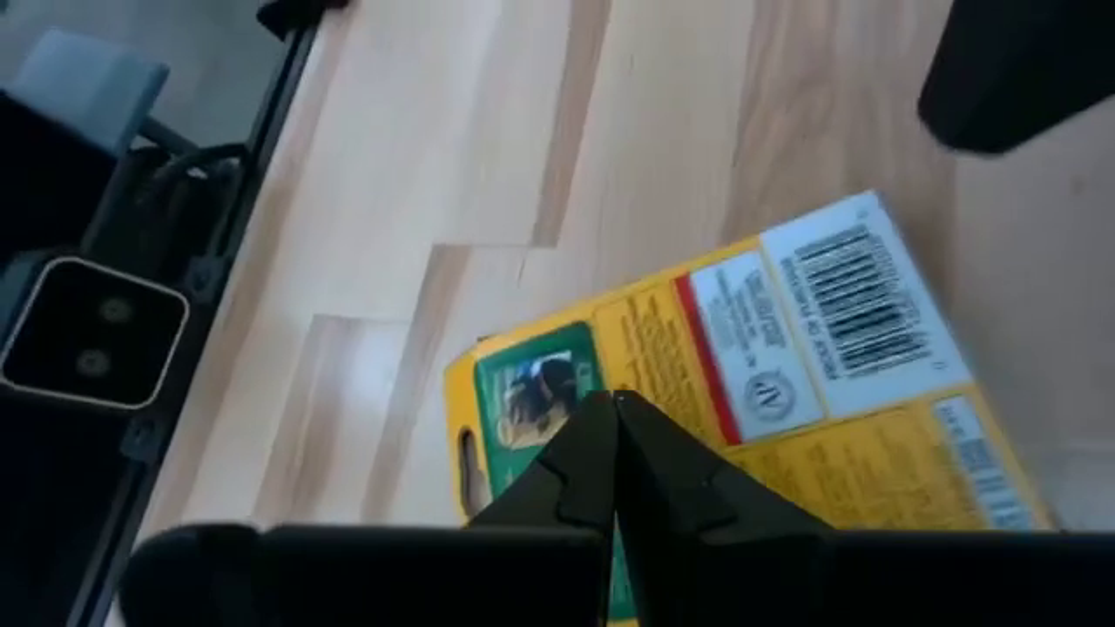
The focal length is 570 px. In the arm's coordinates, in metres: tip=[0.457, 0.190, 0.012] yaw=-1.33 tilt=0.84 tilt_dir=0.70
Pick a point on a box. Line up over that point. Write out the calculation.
Box: at (784, 342)
Going straight down, the gripper lands at: (648, 431)
Gap right in the image: about 0.032 m
Gap up in the image: about 0.013 m
Image right, in the arm's axes = (cos(yaw), sin(yaw)) = (cos(-1.33), sin(-1.33)) = (0.238, -0.971)
Image up, in the arm's axes = (-sin(yaw), cos(yaw)) = (0.971, 0.238)
Move = gap right * image right + gap up * image up = 0.032 * (0.238, -0.971) + 0.013 * (0.971, 0.238) = (0.020, -0.028) m
Target = tip + move = (0.457, 0.190) + (0.020, -0.028) = (0.477, 0.162) m
Distance to move = sqrt(0.020^2 + (-0.028)^2) = 0.034 m
Lined up already (within 0.02 m)? 0.034 >= 0.02, so no
